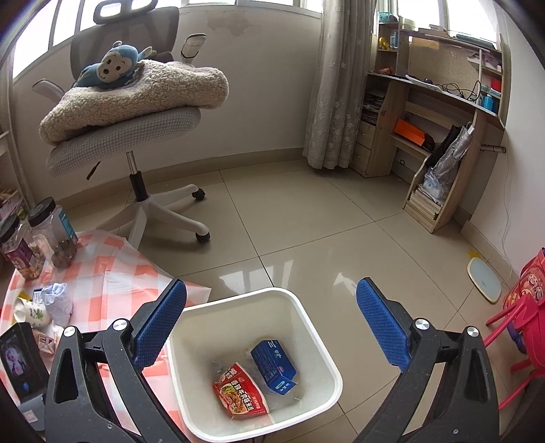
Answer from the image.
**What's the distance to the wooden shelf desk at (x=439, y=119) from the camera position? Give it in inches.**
33.2 in

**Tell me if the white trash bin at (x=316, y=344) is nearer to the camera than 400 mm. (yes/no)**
yes

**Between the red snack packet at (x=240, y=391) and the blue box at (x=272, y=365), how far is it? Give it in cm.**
9.6 cm

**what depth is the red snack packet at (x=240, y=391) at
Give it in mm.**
335 mm

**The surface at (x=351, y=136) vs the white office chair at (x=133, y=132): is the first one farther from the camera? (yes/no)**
yes

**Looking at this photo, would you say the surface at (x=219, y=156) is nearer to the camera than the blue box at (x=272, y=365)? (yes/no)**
no

